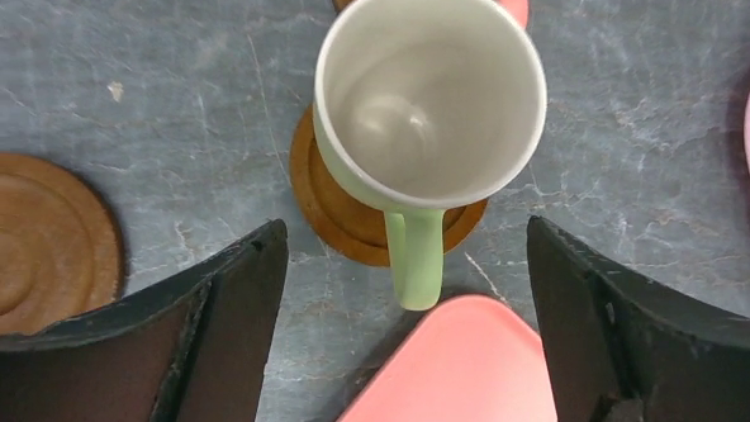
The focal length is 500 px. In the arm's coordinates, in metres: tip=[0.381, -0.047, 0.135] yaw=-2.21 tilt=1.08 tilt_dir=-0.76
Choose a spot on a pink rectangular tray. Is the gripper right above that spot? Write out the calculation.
Pink rectangular tray: at (460, 402)
Going straight down, the gripper lands at: (362, 249)
Error right in the image ~ 0.055 m
Error up in the image ~ -0.079 m
Image right, in the arm's axes = (cos(yaw), sin(yaw)) = (cos(-2.21), sin(-2.21)) = (-0.597, -0.803)
Image up, in the arm's axes = (-sin(yaw), cos(yaw)) = (0.803, -0.597)
Move = error right * image right + error up * image up = 0.055 * (-0.597, -0.803) + (-0.079) * (0.803, -0.597) = (-0.096, 0.003) m
Goal = tip + move = (0.381, -0.047) + (-0.096, 0.003) = (0.285, -0.044) m
Distance to move = sqrt((-0.096)**2 + 0.003**2) = 0.096 m
Lined up (within 0.02 m)? 0.096 >= 0.02, so no
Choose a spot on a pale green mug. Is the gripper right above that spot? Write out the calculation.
Pale green mug: at (428, 117)
Going straight down, the gripper lands at: (362, 249)
Error right in the image ~ 0.031 m
Error up in the image ~ 0.067 m
Image right, in the arm's axes = (cos(yaw), sin(yaw)) = (cos(-2.21), sin(-2.21)) = (-0.597, -0.803)
Image up, in the arm's axes = (-sin(yaw), cos(yaw)) = (0.803, -0.597)
Move = error right * image right + error up * image up = 0.031 * (-0.597, -0.803) + 0.067 * (0.803, -0.597) = (0.035, -0.065) m
Goal = tip + move = (0.381, -0.047) + (0.035, -0.065) = (0.416, -0.112) m
Distance to move = sqrt(0.035**2 + (-0.065)**2) = 0.074 m
Lined up (within 0.02 m)? 0.074 >= 0.02, so no
